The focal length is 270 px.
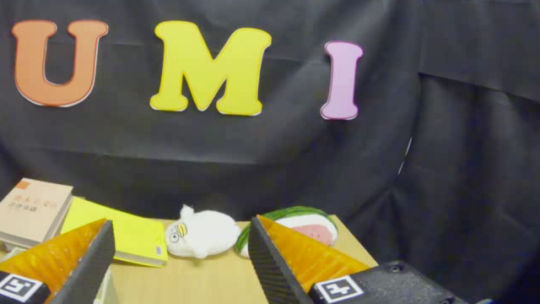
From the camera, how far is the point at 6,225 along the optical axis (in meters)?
0.317

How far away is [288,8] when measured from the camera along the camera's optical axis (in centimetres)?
71.9

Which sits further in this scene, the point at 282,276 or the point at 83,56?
the point at 83,56

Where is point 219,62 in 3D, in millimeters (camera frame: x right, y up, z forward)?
(-130, 281, 697)

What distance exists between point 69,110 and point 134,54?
0.853 feet

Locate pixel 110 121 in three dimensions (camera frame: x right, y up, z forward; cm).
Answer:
(-42.9, 8.9, 64.4)

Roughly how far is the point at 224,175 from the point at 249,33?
487 millimetres

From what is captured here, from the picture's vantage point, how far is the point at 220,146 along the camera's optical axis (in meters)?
0.792

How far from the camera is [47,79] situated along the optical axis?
1.730ft

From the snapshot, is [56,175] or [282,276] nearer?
[282,276]

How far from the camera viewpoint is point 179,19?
60.9 centimetres

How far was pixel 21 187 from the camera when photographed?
44.9 cm

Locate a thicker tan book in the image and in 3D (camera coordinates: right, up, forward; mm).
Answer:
(29,211), at (-476, -174, 389)

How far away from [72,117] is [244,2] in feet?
2.035

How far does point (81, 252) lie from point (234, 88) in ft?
2.284

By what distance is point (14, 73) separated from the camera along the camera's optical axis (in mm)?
474

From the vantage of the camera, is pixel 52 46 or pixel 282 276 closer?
pixel 282 276

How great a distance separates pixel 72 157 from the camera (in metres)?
0.635

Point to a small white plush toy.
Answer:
[202,234]
